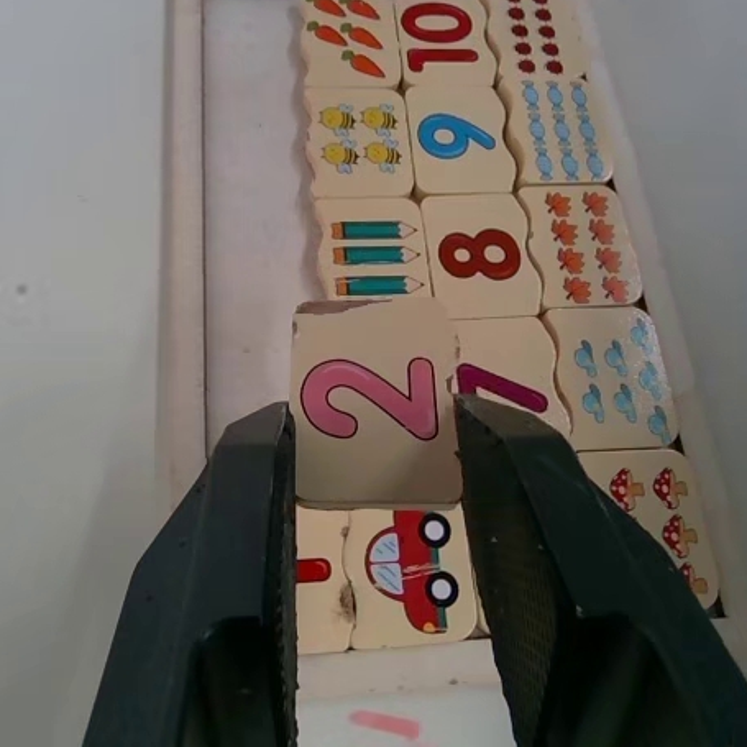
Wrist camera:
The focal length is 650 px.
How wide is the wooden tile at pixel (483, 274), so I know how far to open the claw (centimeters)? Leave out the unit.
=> 2.6
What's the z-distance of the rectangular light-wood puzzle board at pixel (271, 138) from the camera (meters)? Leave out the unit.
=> 0.176
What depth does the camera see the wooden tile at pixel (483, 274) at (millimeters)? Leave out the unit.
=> 162
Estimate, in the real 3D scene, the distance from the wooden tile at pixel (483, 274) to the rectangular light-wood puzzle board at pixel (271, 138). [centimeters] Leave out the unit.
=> 6.8
